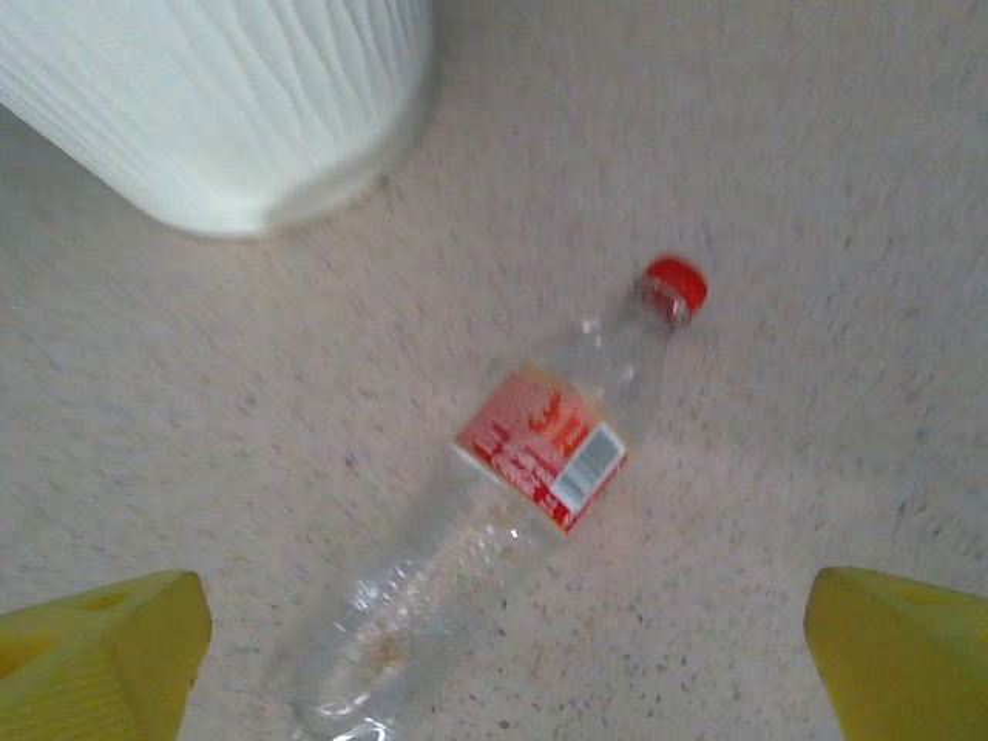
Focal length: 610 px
Wider than 3 cm? I mean the label.
Answer: yes
Give an estimate of the distance between the red cap at pixel (670, 269) and the label at pixel (544, 439).
Answer: That's roughly 10.0 cm.
What's the depth of the red cap in this frame?
Answer: Somewhere near 26.7 cm.
depth of the label
Answer: Close to 22.9 cm.
